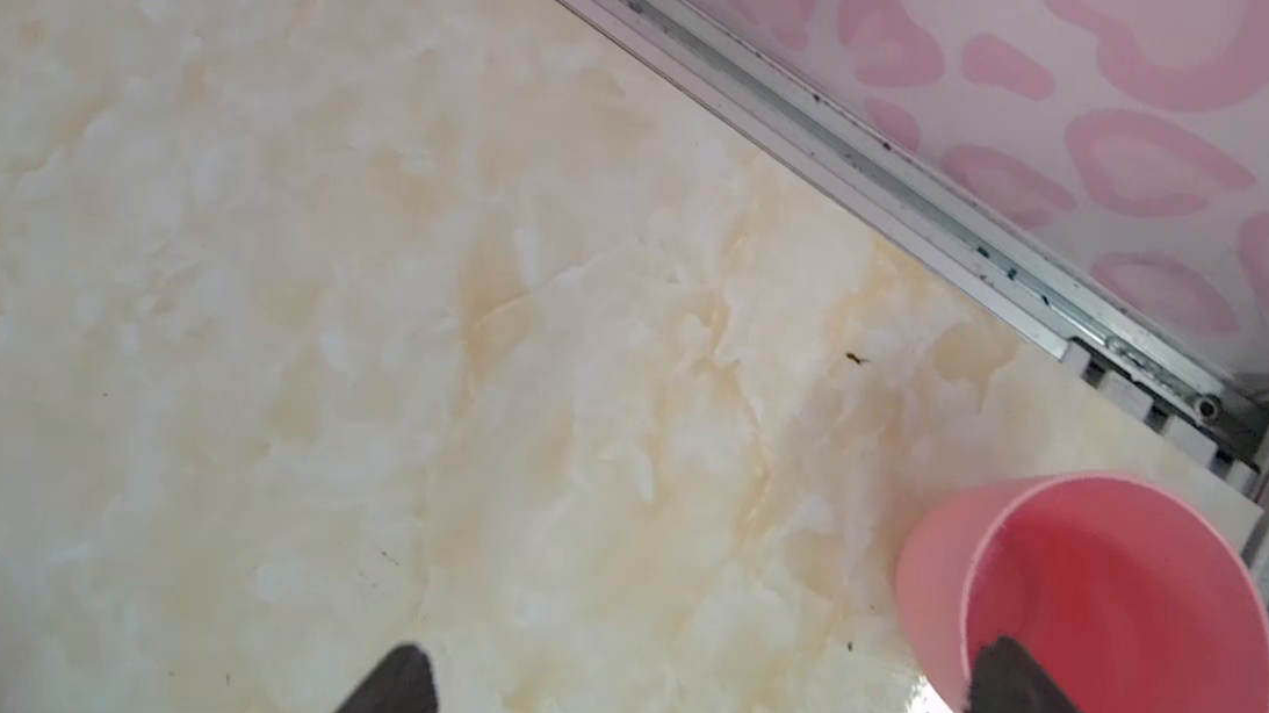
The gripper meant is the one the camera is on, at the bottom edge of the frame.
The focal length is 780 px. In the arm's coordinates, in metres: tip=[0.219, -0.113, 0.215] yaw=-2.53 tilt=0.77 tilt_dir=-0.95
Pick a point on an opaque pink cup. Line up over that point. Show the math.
Opaque pink cup: at (1153, 640)
Spot straight below the gripper: (700, 568)
Offset right in the image ≈ 0.137 m
Offset up in the image ≈ -0.014 m
Image right, in the arm's axes = (cos(yaw), sin(yaw)) = (cos(-2.53), sin(-2.53)) = (-0.819, -0.574)
Image up, in the arm's axes = (-sin(yaw), cos(yaw)) = (0.574, -0.819)
Move = offset right * image right + offset up * image up = 0.137 * (-0.819, -0.574) + (-0.014) * (0.574, -0.819) = (-0.120, -0.067) m
Goal = tip + move = (0.219, -0.113) + (-0.120, -0.067) = (0.099, -0.180) m
Distance to move = sqrt((-0.120)^2 + (-0.067)^2) = 0.137 m
Lined up before moving (within 0.02 m)? 0.137 >= 0.02, so no
